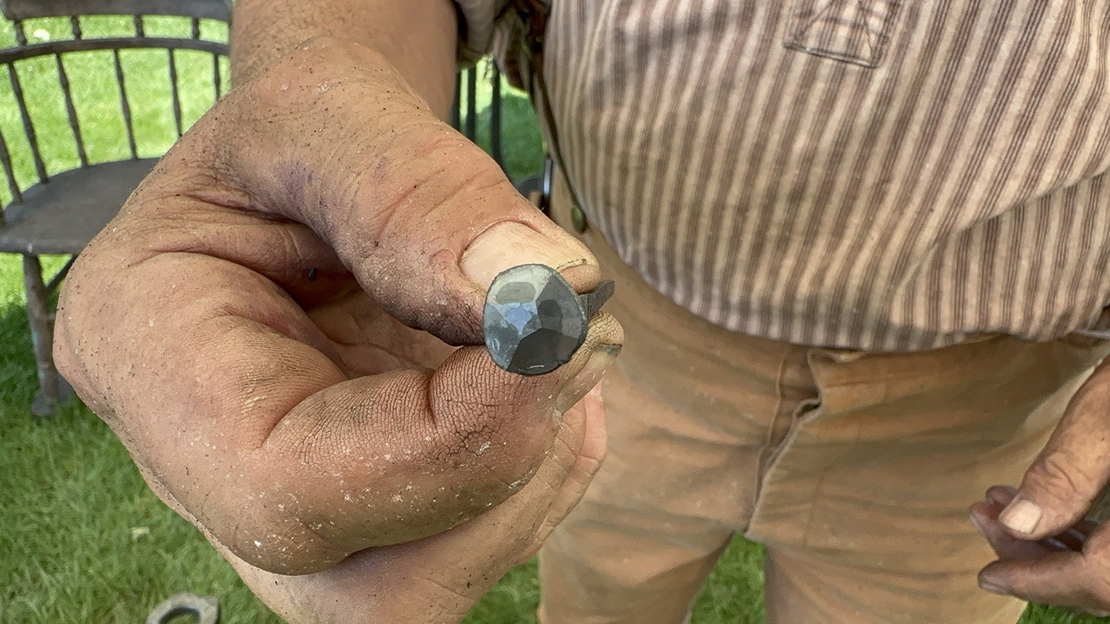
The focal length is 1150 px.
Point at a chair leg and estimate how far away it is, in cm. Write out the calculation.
Position in the image: (41, 337)
Edges: (32, 256), (49, 414)
Size in the image = √((49 - 32)² + (414 - 256)²) = 159 px
Real size ≈ 27.0 cm
Depth = focal length · real size / size in the image = 1150 · 27.0 / 159 = 195.3 cm
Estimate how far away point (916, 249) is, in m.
0.732
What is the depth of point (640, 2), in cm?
72.5
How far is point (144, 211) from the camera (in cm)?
59.5
